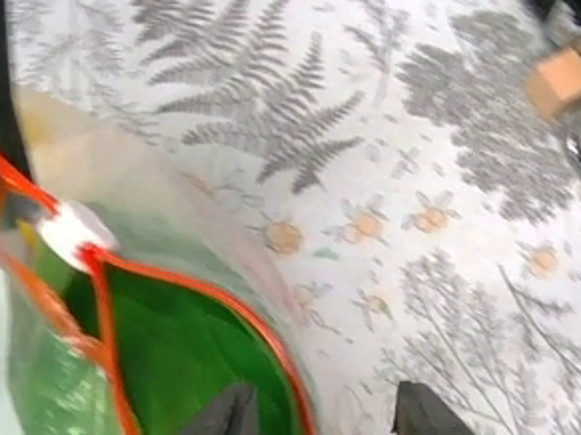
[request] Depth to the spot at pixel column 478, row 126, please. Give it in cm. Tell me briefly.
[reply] 47.2 cm, roughly.
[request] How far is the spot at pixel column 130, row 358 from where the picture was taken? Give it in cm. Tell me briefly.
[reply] It's about 19.2 cm away.
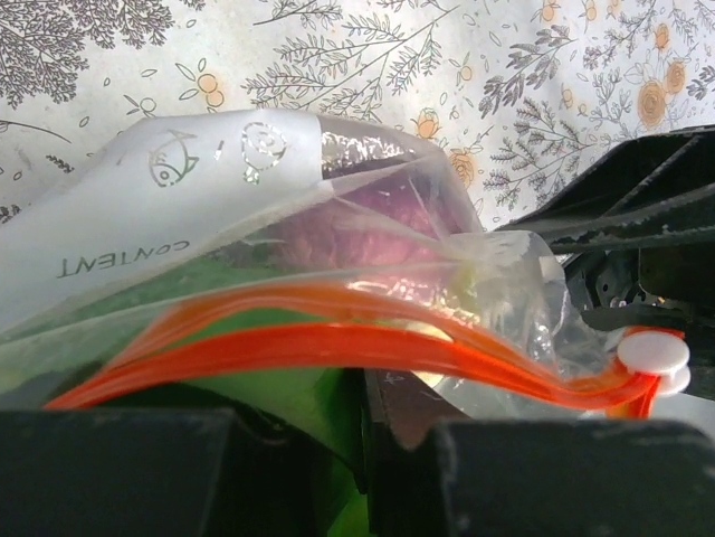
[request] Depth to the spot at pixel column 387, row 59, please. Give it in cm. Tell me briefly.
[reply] 28.8 cm, roughly.
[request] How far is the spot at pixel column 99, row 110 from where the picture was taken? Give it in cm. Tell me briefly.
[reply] It's about 22.1 cm away.
